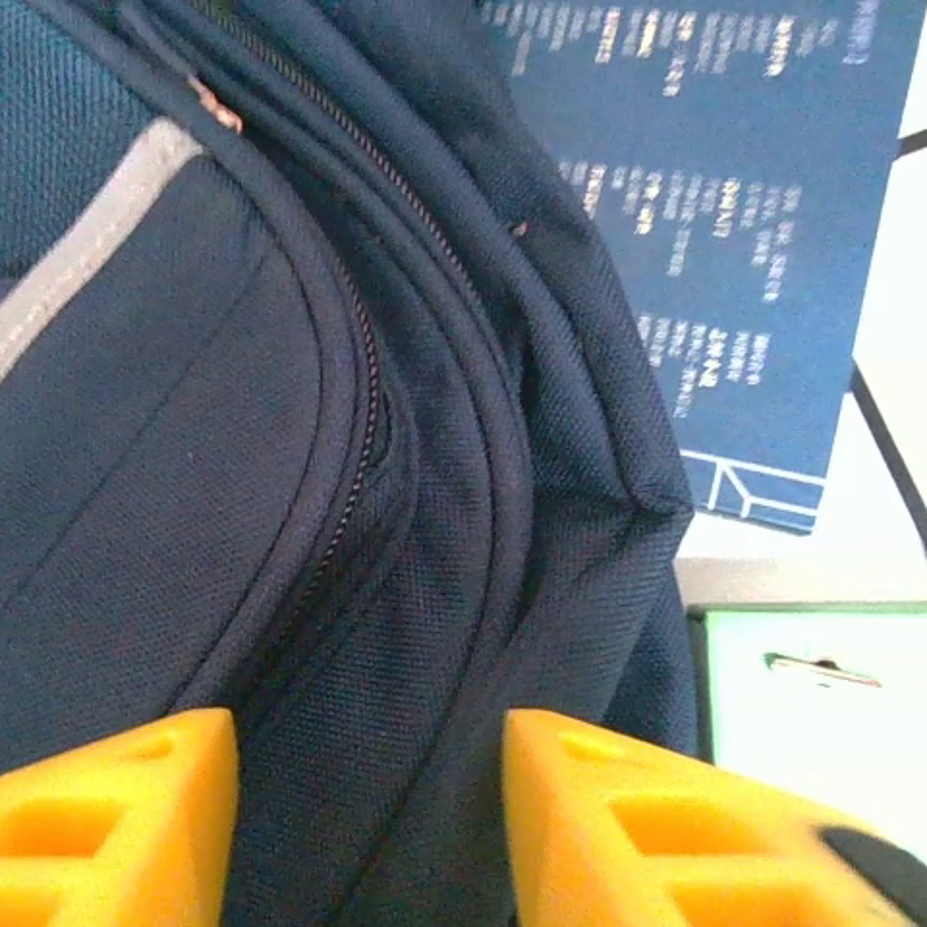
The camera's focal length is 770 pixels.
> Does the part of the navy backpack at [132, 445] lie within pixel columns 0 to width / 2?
Yes.
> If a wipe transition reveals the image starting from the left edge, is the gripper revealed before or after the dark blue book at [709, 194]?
Before.
